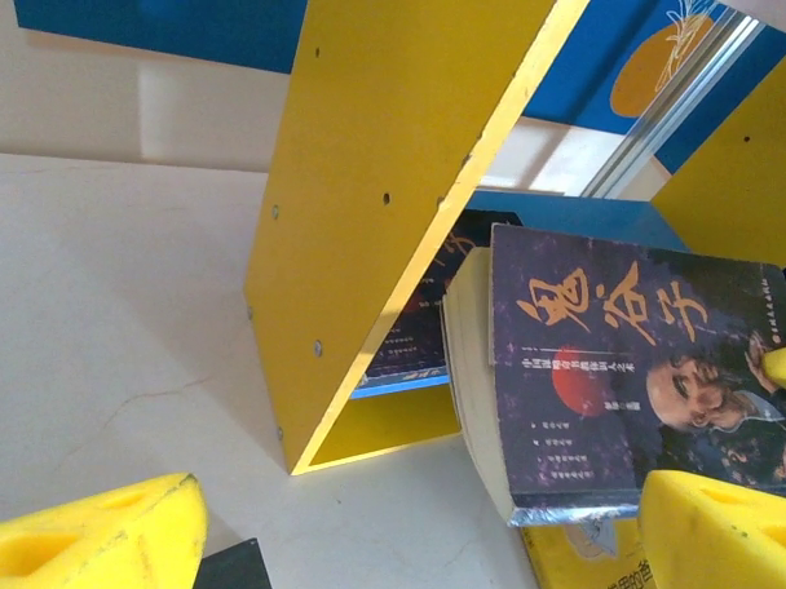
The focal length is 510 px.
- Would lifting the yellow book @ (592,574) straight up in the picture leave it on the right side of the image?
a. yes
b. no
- a. yes
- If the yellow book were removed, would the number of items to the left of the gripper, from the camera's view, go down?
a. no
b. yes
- a. no
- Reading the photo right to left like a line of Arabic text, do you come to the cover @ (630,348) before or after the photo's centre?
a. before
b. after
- a. before
